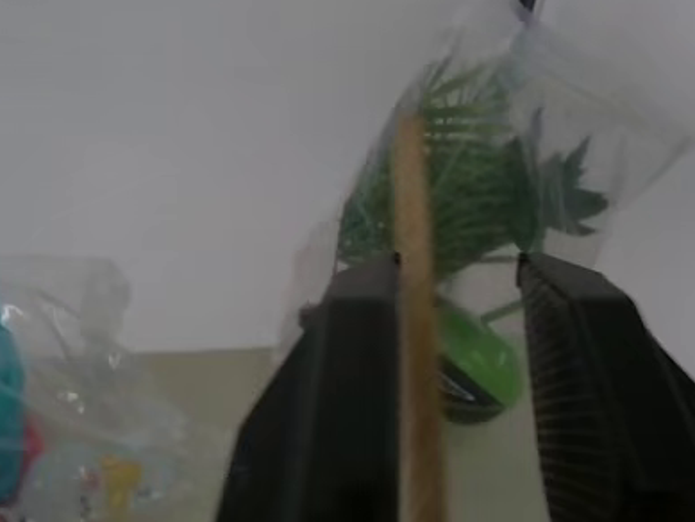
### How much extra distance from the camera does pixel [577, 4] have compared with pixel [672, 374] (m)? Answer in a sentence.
With pixel [672, 374] set to zero depth, pixel [577, 4] sits at 0.739 m.

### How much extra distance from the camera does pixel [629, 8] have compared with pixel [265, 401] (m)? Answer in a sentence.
With pixel [265, 401] set to zero depth, pixel [629, 8] sits at 0.748 m.

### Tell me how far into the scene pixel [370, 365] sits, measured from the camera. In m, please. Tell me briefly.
The image puts pixel [370, 365] at a depth of 0.067 m.

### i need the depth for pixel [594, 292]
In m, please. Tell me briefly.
Pixel [594, 292] lies at roughly 0.078 m from the camera.

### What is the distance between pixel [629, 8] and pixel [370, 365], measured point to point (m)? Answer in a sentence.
The real-world distance between pixel [629, 8] and pixel [370, 365] is approximately 0.884 m.

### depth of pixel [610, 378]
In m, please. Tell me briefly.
The z-distance from the camera to pixel [610, 378] is 0.067 m.

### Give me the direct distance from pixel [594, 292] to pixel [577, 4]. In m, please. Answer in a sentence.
In the real scene, pixel [594, 292] and pixel [577, 4] are separated by 0.830 m, point to point.

